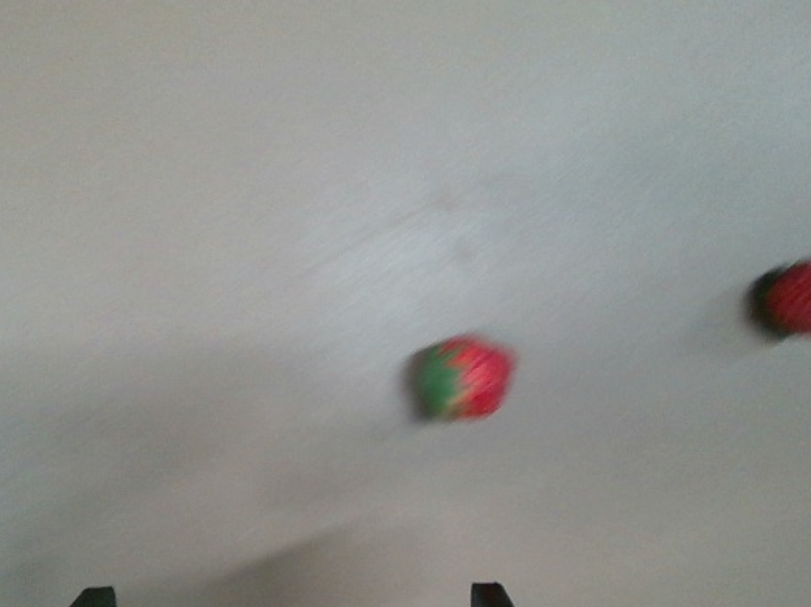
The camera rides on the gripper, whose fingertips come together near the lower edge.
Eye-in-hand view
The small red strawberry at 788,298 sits 9.0 inches from the gripper's fingertips.
